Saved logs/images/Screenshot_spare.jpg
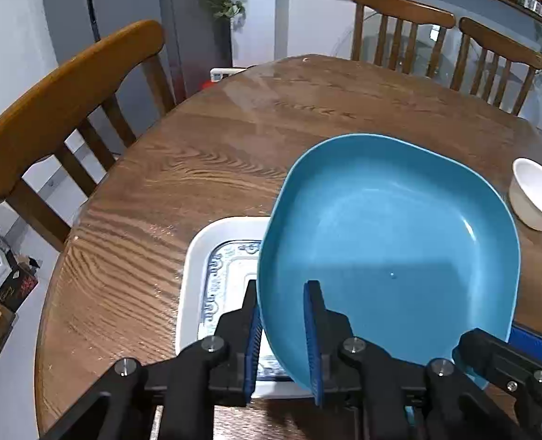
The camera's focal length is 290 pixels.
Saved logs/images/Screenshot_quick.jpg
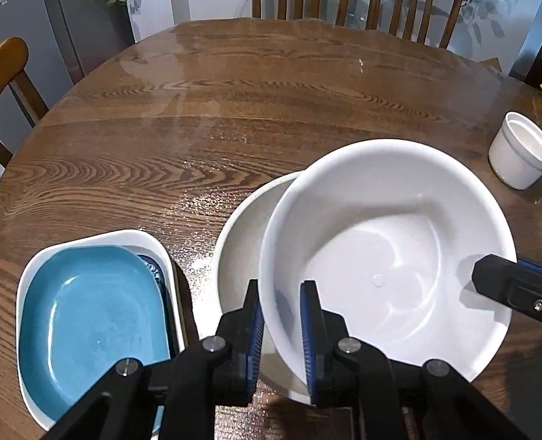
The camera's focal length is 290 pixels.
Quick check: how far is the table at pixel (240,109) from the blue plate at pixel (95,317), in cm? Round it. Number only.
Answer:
24
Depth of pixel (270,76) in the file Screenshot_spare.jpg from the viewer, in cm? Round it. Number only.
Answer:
47
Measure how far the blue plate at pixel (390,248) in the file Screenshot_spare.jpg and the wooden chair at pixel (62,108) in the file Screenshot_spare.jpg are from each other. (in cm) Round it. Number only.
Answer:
41
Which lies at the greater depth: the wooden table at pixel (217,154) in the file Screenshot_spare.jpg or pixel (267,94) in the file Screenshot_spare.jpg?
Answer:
pixel (267,94) in the file Screenshot_spare.jpg
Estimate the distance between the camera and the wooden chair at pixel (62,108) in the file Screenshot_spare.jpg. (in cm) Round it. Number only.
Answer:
29
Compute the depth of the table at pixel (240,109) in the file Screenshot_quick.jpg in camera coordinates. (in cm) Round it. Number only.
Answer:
29
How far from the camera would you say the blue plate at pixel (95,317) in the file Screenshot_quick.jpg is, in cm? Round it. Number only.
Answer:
16
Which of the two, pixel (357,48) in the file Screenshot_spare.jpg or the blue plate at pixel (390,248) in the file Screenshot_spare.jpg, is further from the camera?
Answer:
pixel (357,48) in the file Screenshot_spare.jpg
